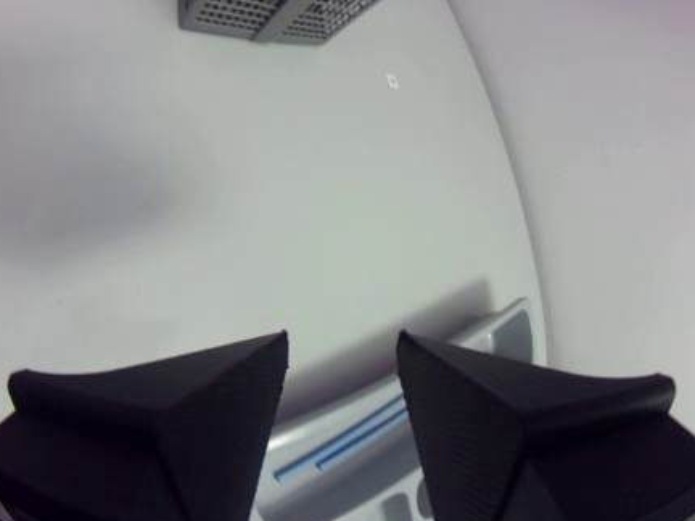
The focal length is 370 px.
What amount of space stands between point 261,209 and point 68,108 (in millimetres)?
153

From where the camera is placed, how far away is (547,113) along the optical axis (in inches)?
19.28

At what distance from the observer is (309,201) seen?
27.7cm

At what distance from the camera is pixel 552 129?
49.2cm

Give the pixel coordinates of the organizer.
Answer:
[491, 336]

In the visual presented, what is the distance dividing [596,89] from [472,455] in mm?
579

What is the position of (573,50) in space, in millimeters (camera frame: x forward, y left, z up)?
(421, -355, 324)

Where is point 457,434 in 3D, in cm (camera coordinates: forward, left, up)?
(8.0, -2.7, -4.3)

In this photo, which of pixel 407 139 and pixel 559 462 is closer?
pixel 559 462

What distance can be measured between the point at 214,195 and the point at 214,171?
0.056ft

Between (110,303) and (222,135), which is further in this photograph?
(222,135)

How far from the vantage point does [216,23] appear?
0.724 feet

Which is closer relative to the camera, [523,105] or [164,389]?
[164,389]

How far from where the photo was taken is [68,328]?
0.514ft

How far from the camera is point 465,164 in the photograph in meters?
0.44

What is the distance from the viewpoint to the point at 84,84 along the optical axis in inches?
6.67

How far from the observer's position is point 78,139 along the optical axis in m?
0.17

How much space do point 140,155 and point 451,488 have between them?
23.1cm
